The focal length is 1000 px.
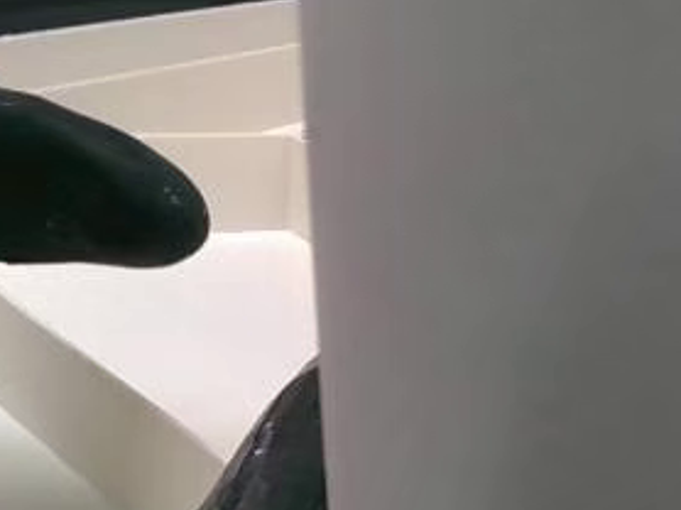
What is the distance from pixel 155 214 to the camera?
0.535ft

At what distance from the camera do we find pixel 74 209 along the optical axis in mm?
164

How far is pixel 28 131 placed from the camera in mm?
162

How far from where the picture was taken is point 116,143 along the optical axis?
16.4cm

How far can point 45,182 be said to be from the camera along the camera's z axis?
0.164 metres

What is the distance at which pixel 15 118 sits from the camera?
0.162m

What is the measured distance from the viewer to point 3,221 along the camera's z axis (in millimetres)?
167

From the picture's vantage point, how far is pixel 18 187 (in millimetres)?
165
